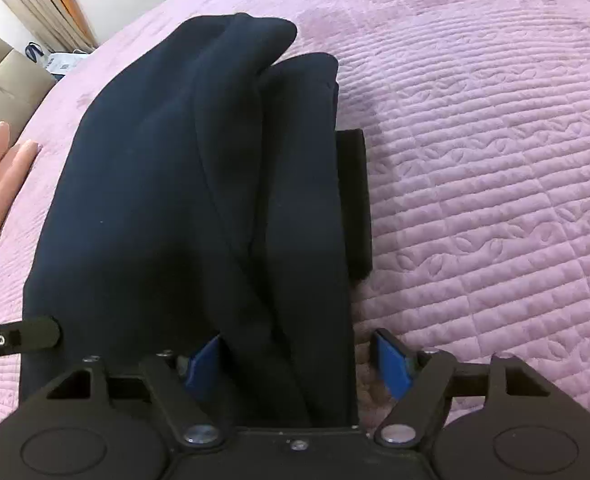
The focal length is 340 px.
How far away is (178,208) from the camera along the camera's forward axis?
0.141 metres

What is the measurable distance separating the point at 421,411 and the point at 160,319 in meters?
0.116

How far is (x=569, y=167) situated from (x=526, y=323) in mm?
104

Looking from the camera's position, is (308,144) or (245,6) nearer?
(308,144)

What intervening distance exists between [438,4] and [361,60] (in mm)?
137

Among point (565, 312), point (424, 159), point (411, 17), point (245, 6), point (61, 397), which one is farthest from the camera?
point (245, 6)

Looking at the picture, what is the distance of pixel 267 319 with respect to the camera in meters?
0.130

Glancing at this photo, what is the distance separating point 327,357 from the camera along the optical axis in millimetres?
119

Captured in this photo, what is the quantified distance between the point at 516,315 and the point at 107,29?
7.395ft

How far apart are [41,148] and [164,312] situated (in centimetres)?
81.7

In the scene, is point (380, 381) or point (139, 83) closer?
point (380, 381)

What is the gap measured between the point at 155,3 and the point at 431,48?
187.7 centimetres

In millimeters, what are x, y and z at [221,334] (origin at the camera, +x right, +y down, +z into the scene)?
(-30, 38, 130)

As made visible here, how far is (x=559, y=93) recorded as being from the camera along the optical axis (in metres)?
0.172

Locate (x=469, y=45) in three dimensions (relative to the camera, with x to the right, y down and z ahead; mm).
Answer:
(150, -170, 228)

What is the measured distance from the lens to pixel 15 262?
0.398 m

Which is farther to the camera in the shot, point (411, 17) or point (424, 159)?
point (411, 17)

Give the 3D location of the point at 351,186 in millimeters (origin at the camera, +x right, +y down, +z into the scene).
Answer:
(31, -30, 184)

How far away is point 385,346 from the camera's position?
0.112m

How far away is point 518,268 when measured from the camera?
0.456 ft

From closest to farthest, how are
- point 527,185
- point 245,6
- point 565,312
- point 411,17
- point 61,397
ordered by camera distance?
point 61,397 < point 565,312 < point 527,185 < point 411,17 < point 245,6

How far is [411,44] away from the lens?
254 millimetres

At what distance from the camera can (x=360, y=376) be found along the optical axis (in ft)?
0.485
